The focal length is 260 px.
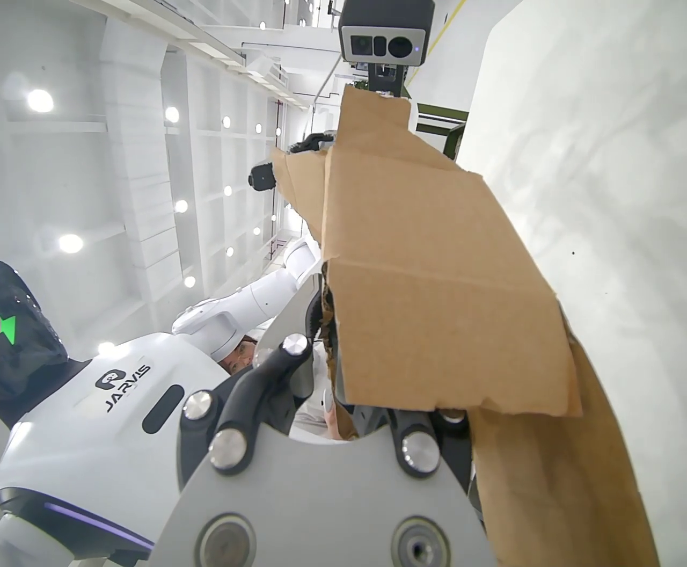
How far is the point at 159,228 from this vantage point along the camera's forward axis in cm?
403.1

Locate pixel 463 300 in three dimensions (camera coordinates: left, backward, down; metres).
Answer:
(-0.032, -0.066, 0.008)

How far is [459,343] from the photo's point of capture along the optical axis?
0.216ft

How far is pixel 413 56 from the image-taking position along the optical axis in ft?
0.603

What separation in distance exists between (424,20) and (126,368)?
49.5 centimetres

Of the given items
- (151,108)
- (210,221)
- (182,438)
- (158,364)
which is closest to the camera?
(182,438)

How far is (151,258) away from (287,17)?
204.28 inches

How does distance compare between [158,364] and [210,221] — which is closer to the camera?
[158,364]

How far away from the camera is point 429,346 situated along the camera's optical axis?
66 millimetres

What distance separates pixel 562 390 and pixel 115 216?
4988mm

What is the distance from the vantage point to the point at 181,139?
409.2cm

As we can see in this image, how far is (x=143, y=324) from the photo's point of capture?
4.067 metres

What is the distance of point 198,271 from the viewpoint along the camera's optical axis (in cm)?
482.8

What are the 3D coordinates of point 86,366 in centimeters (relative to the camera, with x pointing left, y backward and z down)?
(37.3, -34.1, 14.1)

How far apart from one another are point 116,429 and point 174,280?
498.0cm

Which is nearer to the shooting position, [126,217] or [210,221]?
[126,217]

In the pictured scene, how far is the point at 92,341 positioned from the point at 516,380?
5.051 meters

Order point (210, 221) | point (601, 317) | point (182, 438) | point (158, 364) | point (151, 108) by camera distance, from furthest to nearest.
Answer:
point (210, 221)
point (151, 108)
point (158, 364)
point (601, 317)
point (182, 438)

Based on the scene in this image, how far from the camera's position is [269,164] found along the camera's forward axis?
0.653 ft

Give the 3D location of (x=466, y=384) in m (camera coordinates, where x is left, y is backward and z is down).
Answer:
(-0.033, -0.066, 0.030)

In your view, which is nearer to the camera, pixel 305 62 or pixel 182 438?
pixel 182 438

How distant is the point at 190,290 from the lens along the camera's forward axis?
4859mm

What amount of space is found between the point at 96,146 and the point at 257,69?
2788 millimetres
